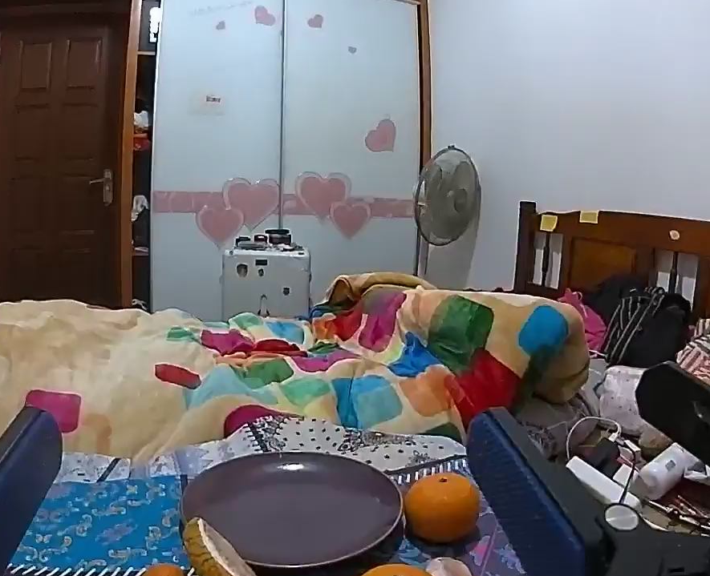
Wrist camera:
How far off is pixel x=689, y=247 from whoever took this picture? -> It's roughly 1.23 meters from the lens.
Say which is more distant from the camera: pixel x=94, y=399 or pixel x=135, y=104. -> Pixel x=135, y=104, it's more distant.
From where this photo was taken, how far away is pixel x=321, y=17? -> Estimated at 2.21 meters.
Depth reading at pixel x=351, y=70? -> 2.31 meters.
